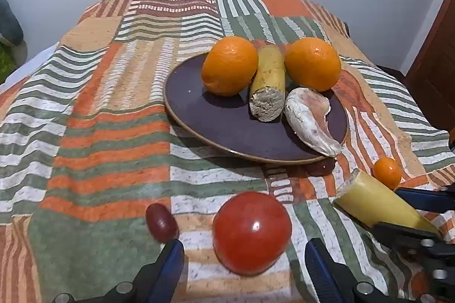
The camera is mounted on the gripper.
To fit around the red tomato seen at 252,225, the fingers should spread 4.8 cm.
Out of the dark little fruit seen at 162,225 and the dark plate, the one further from the camera is the dark plate.
